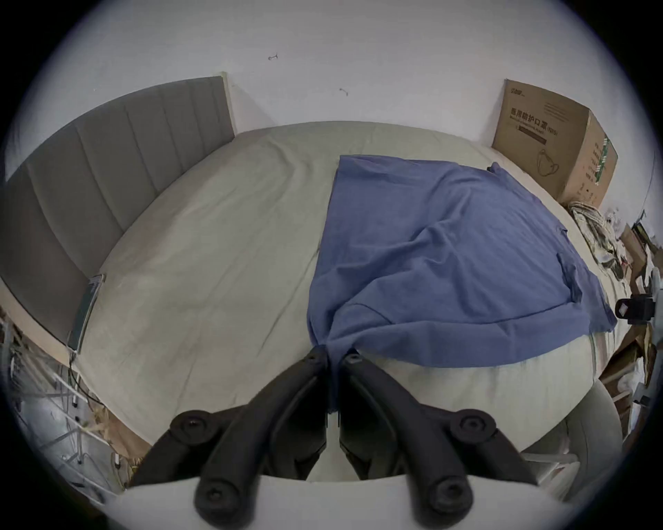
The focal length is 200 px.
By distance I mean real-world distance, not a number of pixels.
Please determine how far apart pixel (x=441, y=174) and pixel (x=488, y=197) are. Answer: 0.112 m
how far away is pixel (x=307, y=270) from the camera in this shot Answer: 0.211 m
How far does pixel (x=390, y=346) lie from the point of view of this shot? Answer: 0.138 m
